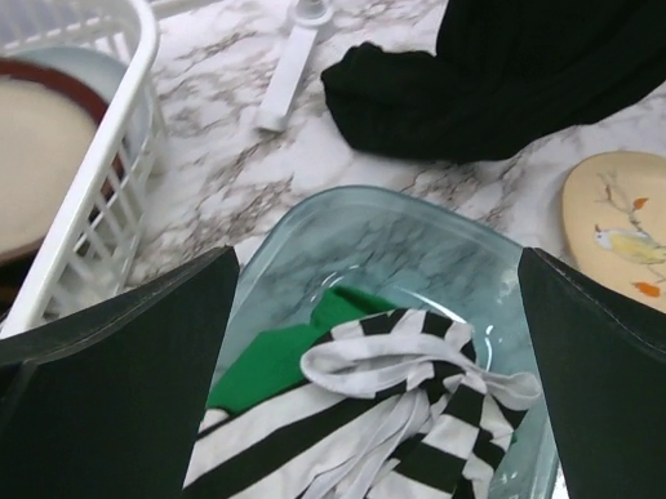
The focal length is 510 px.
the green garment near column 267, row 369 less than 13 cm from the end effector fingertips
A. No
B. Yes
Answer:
A. No
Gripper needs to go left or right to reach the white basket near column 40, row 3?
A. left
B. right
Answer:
A. left
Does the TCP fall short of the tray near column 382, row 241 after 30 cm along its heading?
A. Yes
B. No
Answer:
B. No
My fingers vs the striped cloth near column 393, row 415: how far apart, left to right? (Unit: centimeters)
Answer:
right: 0.3 cm
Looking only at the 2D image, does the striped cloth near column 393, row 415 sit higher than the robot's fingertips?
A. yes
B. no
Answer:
B. no
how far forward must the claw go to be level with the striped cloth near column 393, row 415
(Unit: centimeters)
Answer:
1.2 cm
